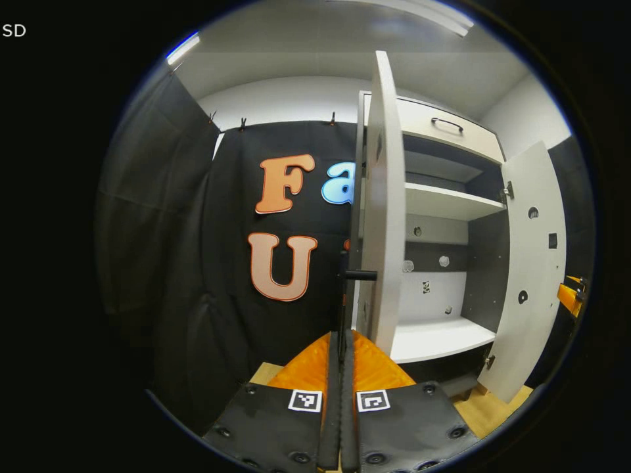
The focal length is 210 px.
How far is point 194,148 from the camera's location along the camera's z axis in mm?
992

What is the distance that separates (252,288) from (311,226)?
458mm

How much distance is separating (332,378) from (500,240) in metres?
0.706

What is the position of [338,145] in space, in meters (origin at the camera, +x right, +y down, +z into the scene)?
(0.106, -0.519, 0.958)

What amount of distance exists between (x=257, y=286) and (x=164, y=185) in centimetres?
75.2

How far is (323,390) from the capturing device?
0.208 ft

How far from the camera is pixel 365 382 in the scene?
6.7 cm

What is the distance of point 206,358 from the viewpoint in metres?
0.852

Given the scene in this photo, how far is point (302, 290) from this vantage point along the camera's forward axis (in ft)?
3.028

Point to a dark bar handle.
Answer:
(358, 275)

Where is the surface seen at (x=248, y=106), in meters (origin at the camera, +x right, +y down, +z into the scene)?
(-0.629, -1.289, 1.445)

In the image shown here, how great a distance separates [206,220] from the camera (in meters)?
1.061

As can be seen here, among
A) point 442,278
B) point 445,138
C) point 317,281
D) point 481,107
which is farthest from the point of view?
point 481,107

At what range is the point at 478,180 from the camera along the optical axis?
588 mm

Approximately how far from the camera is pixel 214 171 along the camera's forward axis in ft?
3.627

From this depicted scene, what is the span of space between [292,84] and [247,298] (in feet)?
6.890

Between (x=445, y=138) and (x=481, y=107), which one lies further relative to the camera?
(x=481, y=107)

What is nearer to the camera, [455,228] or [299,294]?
[455,228]
